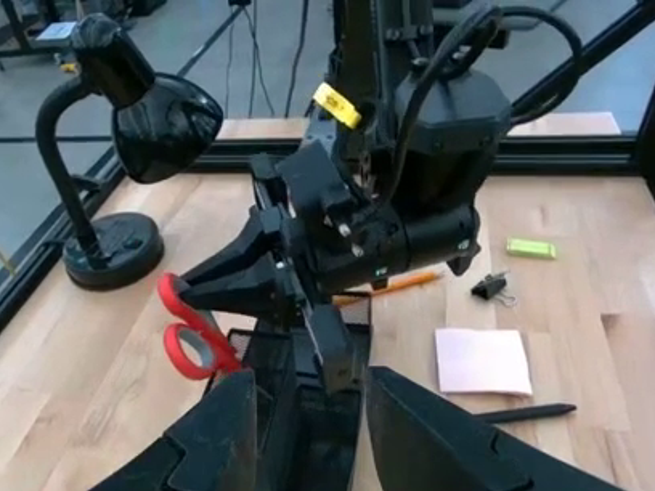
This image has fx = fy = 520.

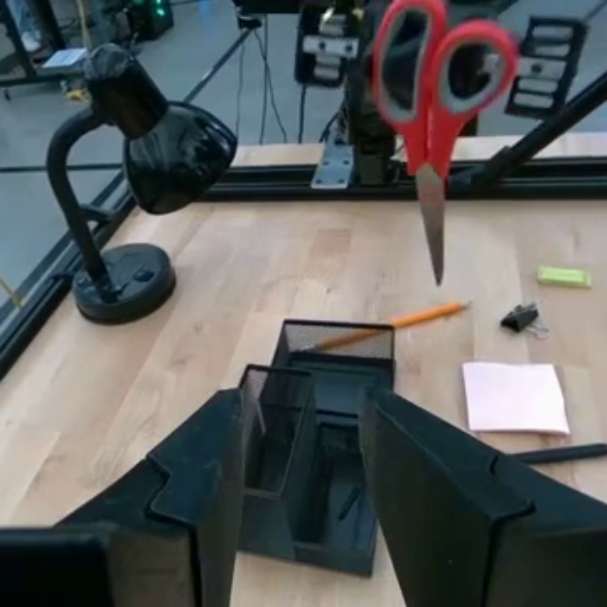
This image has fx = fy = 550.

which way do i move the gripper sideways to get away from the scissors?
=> left
